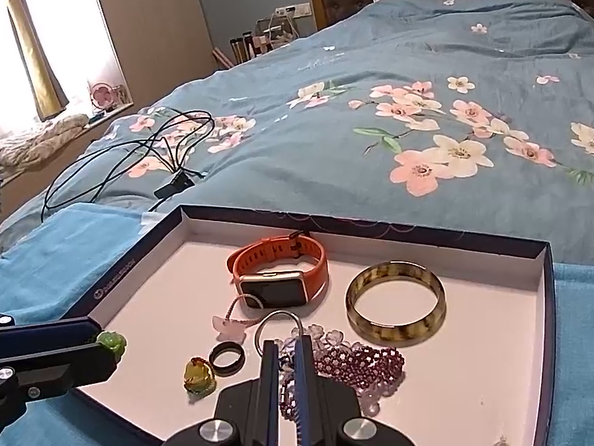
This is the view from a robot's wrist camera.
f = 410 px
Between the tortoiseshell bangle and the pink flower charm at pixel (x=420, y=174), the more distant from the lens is the pink flower charm.
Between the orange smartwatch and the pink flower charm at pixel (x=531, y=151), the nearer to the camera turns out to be the orange smartwatch.
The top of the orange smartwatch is 1 inch above the bed.
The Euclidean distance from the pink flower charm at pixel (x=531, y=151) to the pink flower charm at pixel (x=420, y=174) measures 8 inches.
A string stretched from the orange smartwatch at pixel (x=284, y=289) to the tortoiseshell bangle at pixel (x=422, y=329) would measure 4 inches.
